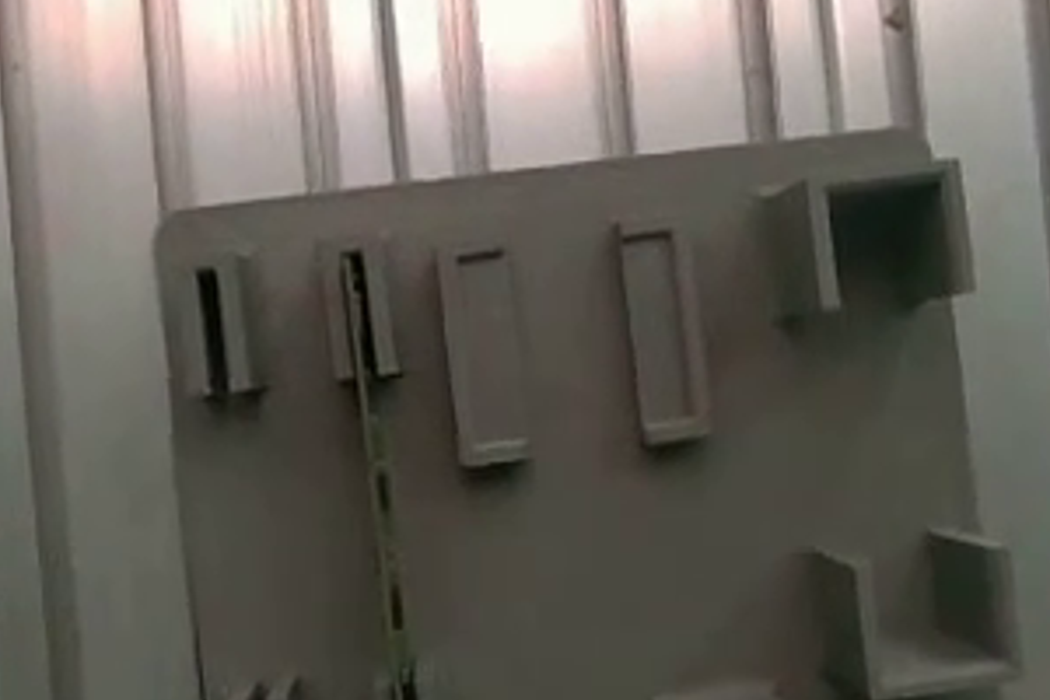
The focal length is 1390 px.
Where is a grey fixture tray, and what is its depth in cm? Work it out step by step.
Pixel: (701, 575)
Opposite edges: (202, 638), (999, 550)
Span in pixels = sqrt((999 - 202)^2 + (638 - 550)^2) = 802 px
Real span ≈ 20.1 cm
Distance = focal length * real span / span in pixels = 1390 * 20.1 / 802 = 34.8 cm
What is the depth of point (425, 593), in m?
0.363
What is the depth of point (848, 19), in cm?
37.8
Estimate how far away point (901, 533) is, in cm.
36.7
